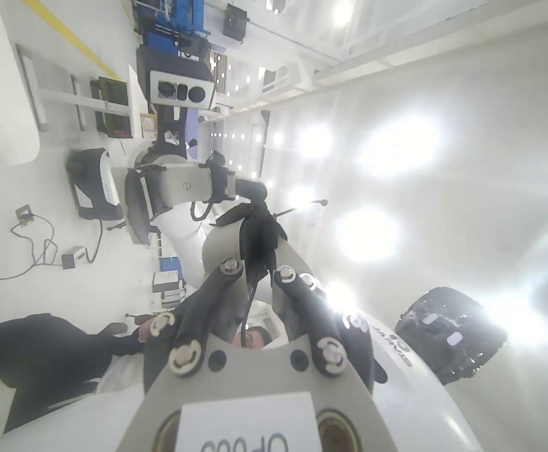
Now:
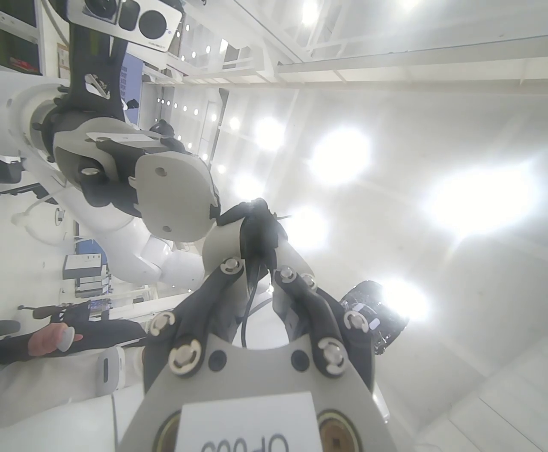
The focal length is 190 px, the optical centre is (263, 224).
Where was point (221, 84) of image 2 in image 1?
[262, 106]
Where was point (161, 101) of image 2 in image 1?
[214, 134]
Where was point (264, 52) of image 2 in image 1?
[299, 65]
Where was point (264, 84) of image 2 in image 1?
[303, 95]
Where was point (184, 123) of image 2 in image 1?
[233, 149]
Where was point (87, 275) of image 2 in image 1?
[169, 289]
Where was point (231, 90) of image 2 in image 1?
[272, 110]
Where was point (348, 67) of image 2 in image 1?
[395, 51]
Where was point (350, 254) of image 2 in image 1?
[428, 259]
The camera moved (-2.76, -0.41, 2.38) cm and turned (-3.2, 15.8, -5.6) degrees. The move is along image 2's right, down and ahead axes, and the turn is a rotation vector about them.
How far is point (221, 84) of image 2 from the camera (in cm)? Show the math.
In image 1: (262, 106)
Lens distortion: small
Without the rotation = (262, 106) rotated by (3.2, -15.8, 5.6) degrees = (220, 84)
Parallax in x = 220 - 221 = -1 px, too small to triangulate
Estimated depth ≈ 584.1 cm
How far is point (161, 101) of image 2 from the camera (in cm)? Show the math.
In image 1: (214, 134)
Lens distortion: small
Without the rotation = (214, 134) rotated by (3.2, -15.8, 5.6) degrees = (161, 101)
Parallax in x = 161 - 161 = 0 px, too small to triangulate
Estimated depth ≈ 673.8 cm
